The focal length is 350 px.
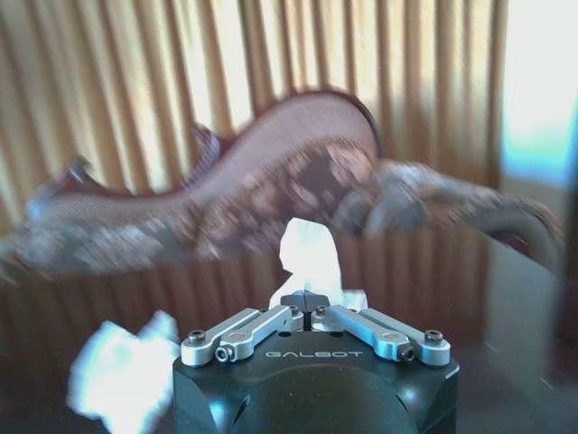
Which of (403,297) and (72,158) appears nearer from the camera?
(403,297)

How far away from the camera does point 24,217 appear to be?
2.142m

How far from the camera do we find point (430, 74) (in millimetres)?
2125

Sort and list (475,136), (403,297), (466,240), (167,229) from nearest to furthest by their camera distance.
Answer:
(403,297) → (466,240) → (167,229) → (475,136)

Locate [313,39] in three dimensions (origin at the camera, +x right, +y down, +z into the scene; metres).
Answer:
(0.163, -1.040, 2.032)

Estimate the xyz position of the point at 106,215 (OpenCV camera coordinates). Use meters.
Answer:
(-0.772, -0.016, 1.512)

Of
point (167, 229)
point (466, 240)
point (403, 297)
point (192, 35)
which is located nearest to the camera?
point (403, 297)

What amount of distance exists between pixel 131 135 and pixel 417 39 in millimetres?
1779

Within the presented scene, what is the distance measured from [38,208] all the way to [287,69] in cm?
148.1

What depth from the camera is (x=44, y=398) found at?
264mm

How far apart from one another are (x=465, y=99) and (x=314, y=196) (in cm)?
145.3

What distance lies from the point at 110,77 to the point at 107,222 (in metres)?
0.992

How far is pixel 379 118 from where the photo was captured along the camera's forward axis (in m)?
2.164

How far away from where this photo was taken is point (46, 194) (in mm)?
1579

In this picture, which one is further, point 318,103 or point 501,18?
point 501,18

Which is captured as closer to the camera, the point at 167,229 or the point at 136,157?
the point at 167,229

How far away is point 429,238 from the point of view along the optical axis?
470 millimetres

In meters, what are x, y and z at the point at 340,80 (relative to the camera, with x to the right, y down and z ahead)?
(0.326, -0.833, 2.107)

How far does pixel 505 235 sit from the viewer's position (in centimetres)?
86.3

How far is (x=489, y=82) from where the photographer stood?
2135mm

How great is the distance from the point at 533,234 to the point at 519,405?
81.3 cm

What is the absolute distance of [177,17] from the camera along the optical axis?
1.908 meters

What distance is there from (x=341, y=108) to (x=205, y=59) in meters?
0.898
